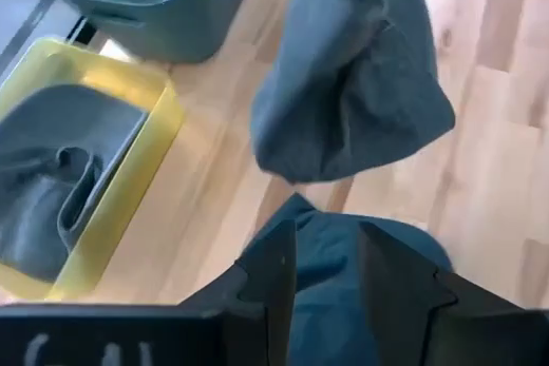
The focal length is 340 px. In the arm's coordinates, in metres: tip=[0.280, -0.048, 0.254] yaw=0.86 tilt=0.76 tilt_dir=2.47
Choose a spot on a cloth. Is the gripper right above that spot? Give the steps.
Cloth: at (36, 172)
Where the gripper would land: (321, 292)
Gap right in the picture: about -0.309 m
Gap up in the picture: about 0.129 m
Picture right, in the arm's axes = (cos(yaw), sin(yaw)) = (cos(0.86), sin(0.86)) = (0.652, 0.758)
Picture up, in the arm's axes = (-sin(yaw), cos(yaw)) = (-0.758, 0.652)
Move = gap right * picture right + gap up * picture up = -0.309 * (0.652, 0.758) + 0.129 * (-0.758, 0.652) = (-0.299, -0.150) m
Target = tip + move = (0.280, -0.048) + (-0.299, -0.150) = (-0.019, -0.198) m
Distance to move = sqrt((-0.299)^2 + (-0.150)^2) = 0.335 m
Lined up (within 0.02 m)? 0.335 >= 0.02, so no
